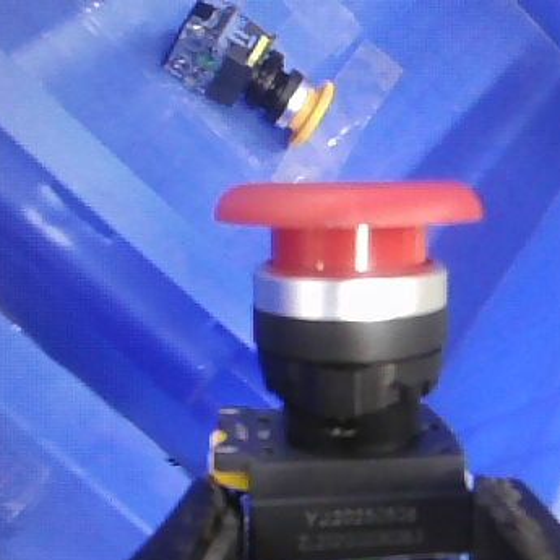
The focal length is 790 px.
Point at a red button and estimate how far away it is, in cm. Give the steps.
Location: (362, 228)
Endpoints: (348, 184), (348, 276)
Span in the image = 276 − 184 = 92 px
Physical span ≈ 1.2 cm
Distance from the camera = focal length × physical span ÷ span in the image = 790 × 1.2 ÷ 92 = 10.3 cm
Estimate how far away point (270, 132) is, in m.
0.435
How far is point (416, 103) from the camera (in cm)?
49.9
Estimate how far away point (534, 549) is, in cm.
9.3
